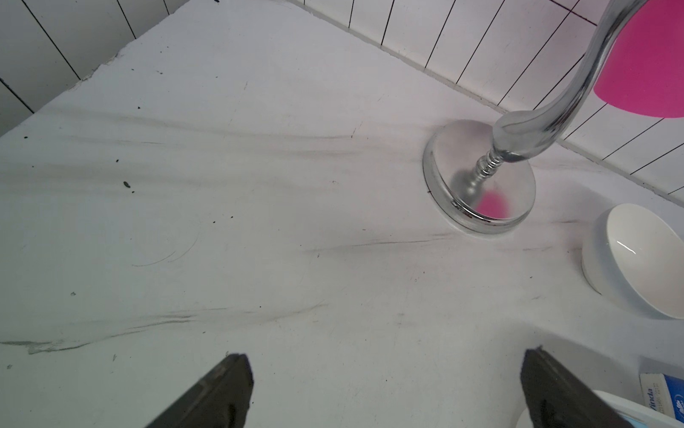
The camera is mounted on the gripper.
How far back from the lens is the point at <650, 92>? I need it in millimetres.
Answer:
200
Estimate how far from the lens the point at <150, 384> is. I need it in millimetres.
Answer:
221
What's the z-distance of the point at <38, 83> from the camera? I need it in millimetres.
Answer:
308
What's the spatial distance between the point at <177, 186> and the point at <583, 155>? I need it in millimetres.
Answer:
571
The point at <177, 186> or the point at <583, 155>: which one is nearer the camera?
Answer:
point at <177, 186>
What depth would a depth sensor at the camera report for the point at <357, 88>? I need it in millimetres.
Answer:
373
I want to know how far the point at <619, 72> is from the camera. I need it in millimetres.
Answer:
211
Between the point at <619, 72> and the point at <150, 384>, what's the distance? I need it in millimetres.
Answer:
429
